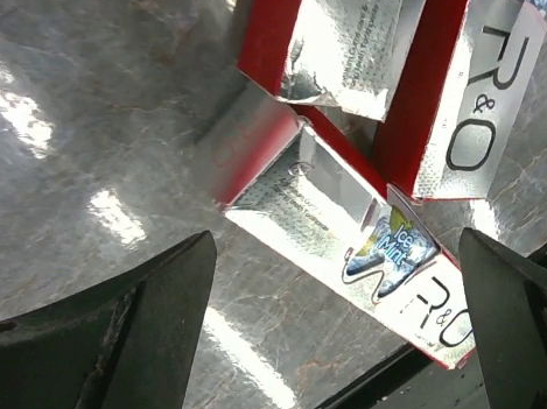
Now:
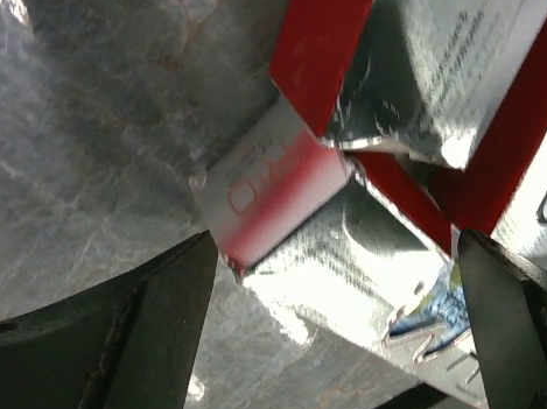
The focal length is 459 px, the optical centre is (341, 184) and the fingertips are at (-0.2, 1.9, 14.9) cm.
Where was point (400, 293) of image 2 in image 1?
[349, 231]
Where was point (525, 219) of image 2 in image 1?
[439, 166]
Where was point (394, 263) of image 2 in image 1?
[342, 202]
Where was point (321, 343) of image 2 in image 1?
[295, 310]
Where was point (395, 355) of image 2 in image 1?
[354, 293]
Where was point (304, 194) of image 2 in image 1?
[269, 145]
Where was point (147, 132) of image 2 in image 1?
[149, 114]
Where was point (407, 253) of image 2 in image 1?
[350, 193]
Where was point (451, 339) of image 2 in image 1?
[400, 281]
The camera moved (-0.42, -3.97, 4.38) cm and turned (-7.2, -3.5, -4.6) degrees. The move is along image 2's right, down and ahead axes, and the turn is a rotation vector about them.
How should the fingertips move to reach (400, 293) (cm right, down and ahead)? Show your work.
In image 1: (349, 231)
Lens distortion: small
Corrected for the turn = (349, 231) rotated by (7.2, 3.5, 4.6) degrees = (376, 175)
Shift in y = 175 - 293 = -118 px
Pixels from centre = 175 - 184 = -9 px
Depth = (focal length * move down - pixels from centre * move ahead) / shift = (459 * (-3.97) - (-9) * 4.38) / (-118) = (-1822.23 - (-39.42)) / (-118) = -1782.81 / (-118) = 15.1 cm
Right of the camera = (x - centre x) * depth / focal length = (400 - 341) * 15.1 / 459 = 1.9 cm
Down from the camera = (y - centre y) * depth / focal length = (293 - 184) * 15.1 / 459 = 3.6 cm
Offset = (right, down, depth) - fingertips = (1.9, 3.6, 15.1) - (-0.2, 1.9, 14.9) = (2.1, 1.7, 0.2) cm
Would the fingertips close on that exact spot? maybe
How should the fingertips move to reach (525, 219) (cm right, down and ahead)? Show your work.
In image 1: (439, 166)
Lens distortion: small
Corrected for the turn = (439, 166) rotated by (7.2, 3.5, 4.6) degrees = (474, 116)
Shift in y = 116 - 219 = -103 px
Pixels from centre = 116 - 184 = -68 px
Depth = (focal length * move down - pixels from centre * move ahead) / shift = (459 * (-3.97) - (-68) * 4.38) / (-103) = (-1822.23 - (-297.84)) / (-103) = -1524.39 / (-103) = 14.8 cm
Right of the camera = (x - centre x) * depth / focal length = (525 - 341) * 14.8 / 459 = 5.9 cm
Down from the camera = (y - centre y) * depth / focal length = (219 - 184) * 14.8 / 459 = 1.1 cm
Offset = (right, down, depth) - fingertips = (5.9, 1.1, 14.8) - (-0.2, 1.9, 14.9) = (6.1, -0.8, -0.1) cm
Would the fingertips close on that exact spot? no
